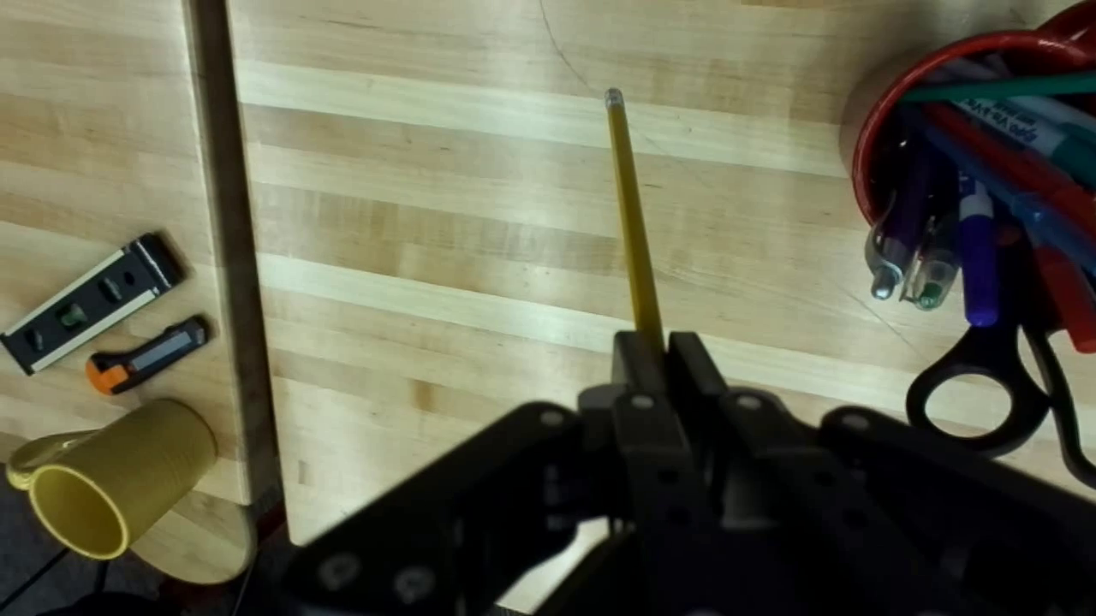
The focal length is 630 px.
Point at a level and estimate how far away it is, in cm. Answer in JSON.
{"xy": [89, 304], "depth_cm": 51.0}
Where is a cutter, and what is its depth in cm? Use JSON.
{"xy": [150, 352], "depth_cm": 51.6}
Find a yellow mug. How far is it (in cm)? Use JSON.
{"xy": [129, 478], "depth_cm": 49.2}
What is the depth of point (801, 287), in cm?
36.8
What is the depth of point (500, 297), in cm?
42.3
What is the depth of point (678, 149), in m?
0.355
